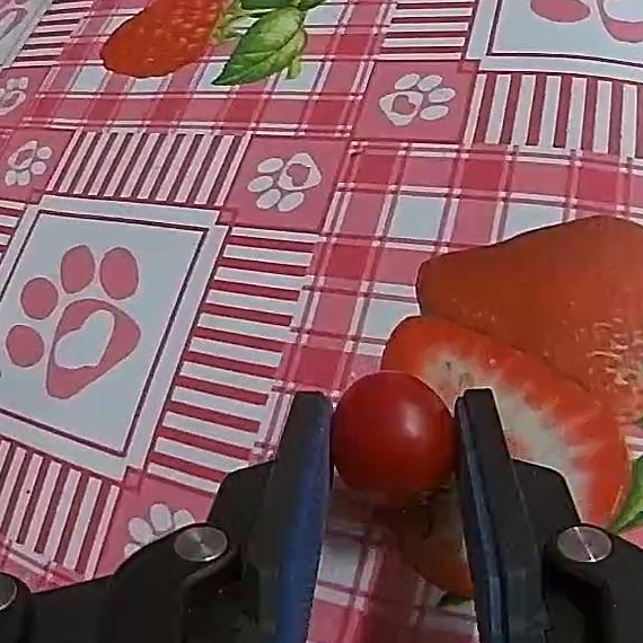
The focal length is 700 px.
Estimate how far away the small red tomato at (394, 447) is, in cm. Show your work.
Actual size ≈ 2.2 cm
Edges: (394, 372), (394, 502)
Apparent size = 502 − 372 = 130 px
Distance from the camera = focal length × actual size / apparent size = 700 × 2.2 / 130 = 11.8 cm
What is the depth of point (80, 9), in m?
0.24
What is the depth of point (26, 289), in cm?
17.9
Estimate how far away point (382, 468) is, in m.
0.11
